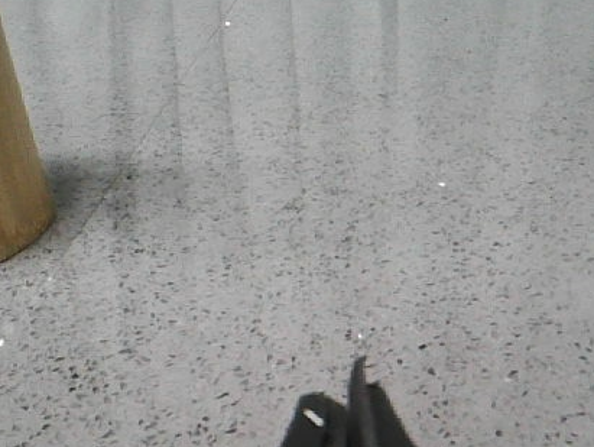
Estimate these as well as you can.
### Not the pixel distance, the real one: how far is the surface at (x=538, y=275) from the surface at (x=113, y=262)?
approximately 0.155 m

### please estimate depth for the surface at (x=538, y=275)
approximately 0.245 m

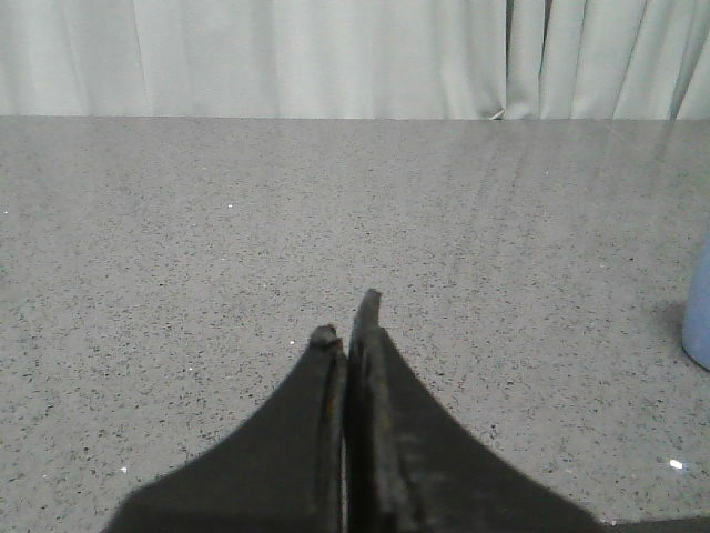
### Not the pixel distance, the real one: how far is the surface at (x=26, y=114) from the surface at (x=438, y=140)?
approximately 0.591 m

### please estimate depth for the surface at (x=26, y=114)
approximately 0.788 m

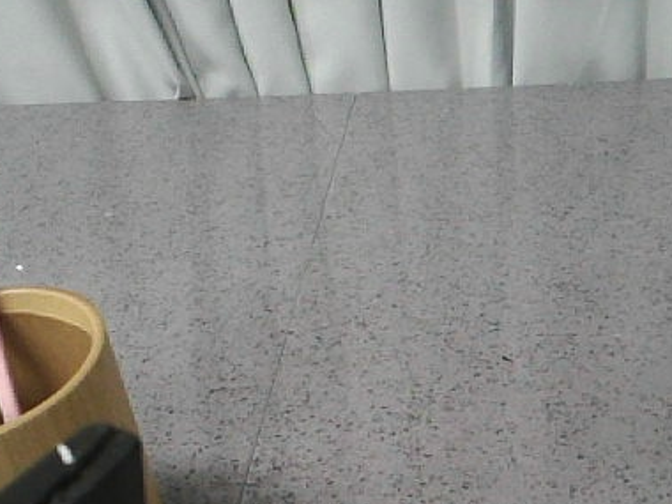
### Not the pixel distance, the real one: how far is the surface at (x=469, y=465) from the surface at (x=20, y=57)?
approximately 0.591 m

### please estimate depth for the surface at (x=7, y=193)
approximately 0.678 m

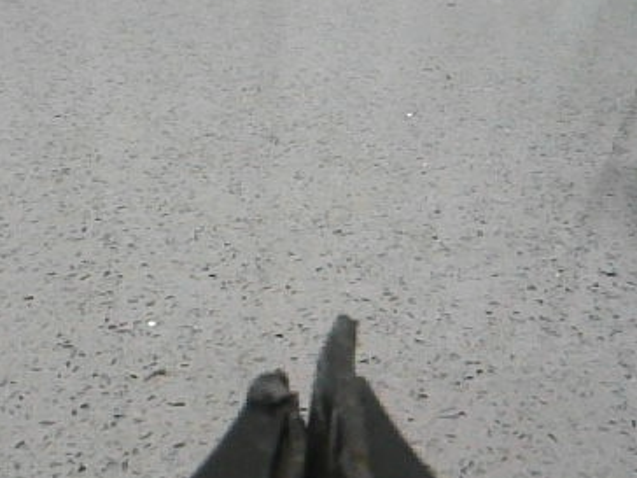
### Not the pixel distance, the real one: how far is the surface at (x=406, y=263) from the surface at (x=284, y=219)?
approximately 0.049 m

### please estimate depth for the surface at (x=189, y=244)
approximately 0.286 m

